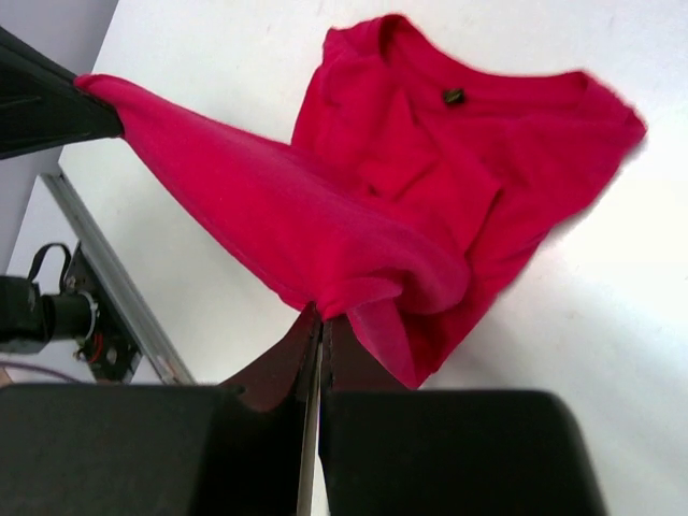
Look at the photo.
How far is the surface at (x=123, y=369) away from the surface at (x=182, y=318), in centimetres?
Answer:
13.1 cm
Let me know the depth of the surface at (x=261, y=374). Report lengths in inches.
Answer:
3.3 in
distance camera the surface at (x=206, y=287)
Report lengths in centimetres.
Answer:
45.4 cm
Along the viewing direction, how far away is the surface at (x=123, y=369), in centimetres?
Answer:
52.8 cm
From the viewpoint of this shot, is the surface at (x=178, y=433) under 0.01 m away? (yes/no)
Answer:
no
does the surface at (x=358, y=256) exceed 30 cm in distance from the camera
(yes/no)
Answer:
no
